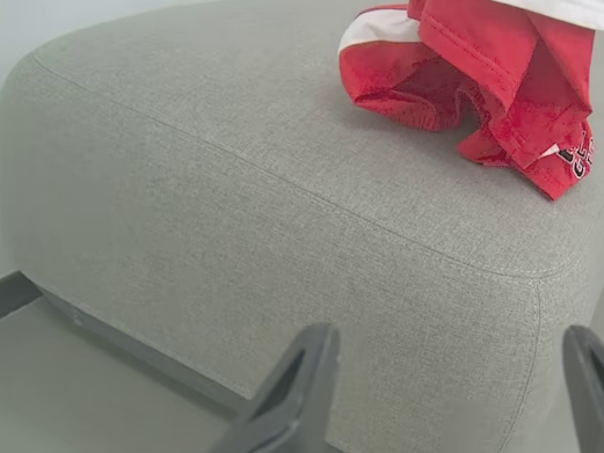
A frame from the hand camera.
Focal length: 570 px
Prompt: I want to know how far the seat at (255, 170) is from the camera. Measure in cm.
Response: 45.4 cm.

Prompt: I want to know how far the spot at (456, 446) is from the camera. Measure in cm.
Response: 42.1 cm.

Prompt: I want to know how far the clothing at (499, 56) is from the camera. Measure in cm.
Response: 37.7 cm.

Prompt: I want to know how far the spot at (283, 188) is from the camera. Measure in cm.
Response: 44.4 cm.

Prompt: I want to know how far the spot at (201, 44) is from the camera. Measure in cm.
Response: 57.0 cm.

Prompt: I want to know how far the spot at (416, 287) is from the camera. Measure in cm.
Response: 39.6 cm.

